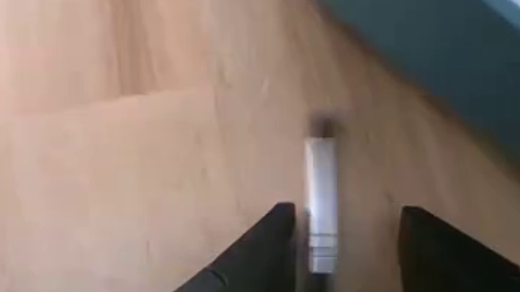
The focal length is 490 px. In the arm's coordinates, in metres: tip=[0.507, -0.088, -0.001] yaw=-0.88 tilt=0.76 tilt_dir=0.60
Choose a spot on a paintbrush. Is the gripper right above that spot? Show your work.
Paintbrush: at (321, 206)
Spot straight below the gripper: (354, 261)
Offset right in the picture ≈ -0.007 m
Offset up in the picture ≈ 0.011 m
Picture right, in the arm's axes = (cos(yaw), sin(yaw)) = (cos(-0.88), sin(-0.88)) = (0.637, -0.771)
Picture up, in the arm's axes = (-sin(yaw), cos(yaw)) = (0.771, 0.637)
Move = offset right × picture right + offset up × picture up = -0.007 × (0.637, -0.771) + 0.011 × (0.771, 0.637) = (0.004, 0.012) m
Goal = tip + move = (0.507, -0.088) + (0.004, 0.012) = (0.511, -0.076) m
Distance to move = √(0.004² + 0.012²) = 0.013 m
Lined up (within 0.02 m)? 0.013 < 0.02, so yes
